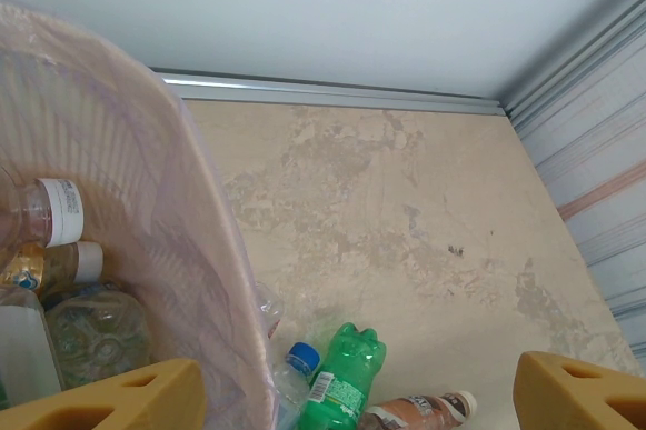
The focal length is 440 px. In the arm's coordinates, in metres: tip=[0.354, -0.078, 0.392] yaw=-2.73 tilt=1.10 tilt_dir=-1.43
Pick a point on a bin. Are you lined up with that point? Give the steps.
Bin: pixel (166, 207)
Spot straight below the gripper: (243, 422)
Offset right in the picture ≈ -0.046 m
Offset up in the picture ≈ 0.092 m
Picture right, in the arm's axes = (cos(yaw), sin(yaw)) = (cos(-2.73), sin(-2.73)) = (-0.916, -0.400)
Picture up, in the arm's axes = (-sin(yaw), cos(yaw)) = (0.400, -0.916)
Move = offset right * picture right + offset up * picture up = -0.046 * (-0.916, -0.400) + 0.092 * (0.400, -0.916) = (0.079, -0.066) m
New position = tip + move = (0.354, -0.078) + (0.079, -0.066) = (0.433, -0.144) m
Length of the move = sqrt(0.079^2 + (-0.066)^2) = 0.103 m
Lined up (within 0.02 m)? 0.103 >= 0.02, so no
